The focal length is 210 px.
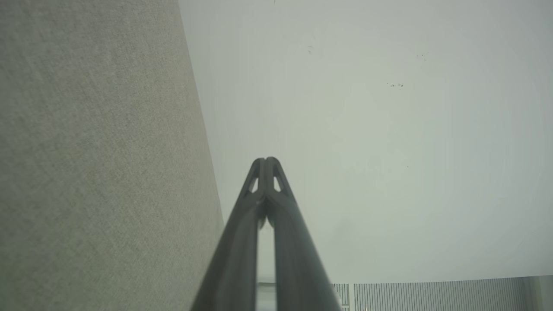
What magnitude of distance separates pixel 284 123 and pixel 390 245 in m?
0.745

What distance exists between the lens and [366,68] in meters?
0.577

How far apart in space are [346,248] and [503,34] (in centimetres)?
96.7

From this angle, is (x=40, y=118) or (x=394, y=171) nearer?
(x=40, y=118)

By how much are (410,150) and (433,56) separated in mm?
307

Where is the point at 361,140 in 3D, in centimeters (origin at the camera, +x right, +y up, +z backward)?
(28.9, 3.0, -70.2)

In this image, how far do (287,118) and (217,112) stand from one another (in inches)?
8.41

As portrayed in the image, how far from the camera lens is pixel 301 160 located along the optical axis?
74.5 centimetres

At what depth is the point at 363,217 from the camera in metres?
0.898

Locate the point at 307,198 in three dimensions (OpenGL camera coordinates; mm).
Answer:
(131, -198, -847)

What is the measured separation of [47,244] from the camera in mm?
127

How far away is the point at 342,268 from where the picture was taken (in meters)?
1.053

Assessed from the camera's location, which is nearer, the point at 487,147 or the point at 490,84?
the point at 490,84

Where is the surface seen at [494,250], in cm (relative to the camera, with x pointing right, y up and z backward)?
(97.2, -44.8, -87.6)

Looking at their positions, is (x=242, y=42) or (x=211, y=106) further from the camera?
(x=211, y=106)

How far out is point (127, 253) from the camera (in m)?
0.196

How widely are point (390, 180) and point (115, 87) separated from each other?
0.863 meters

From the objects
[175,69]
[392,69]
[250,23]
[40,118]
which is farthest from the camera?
[392,69]

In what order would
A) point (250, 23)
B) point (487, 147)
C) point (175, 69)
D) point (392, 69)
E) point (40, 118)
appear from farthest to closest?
point (487, 147), point (392, 69), point (250, 23), point (175, 69), point (40, 118)

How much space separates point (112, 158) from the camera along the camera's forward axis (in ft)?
0.587

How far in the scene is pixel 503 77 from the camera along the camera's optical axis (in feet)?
1.867

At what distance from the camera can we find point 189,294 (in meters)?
0.326

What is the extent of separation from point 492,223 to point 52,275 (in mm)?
1261
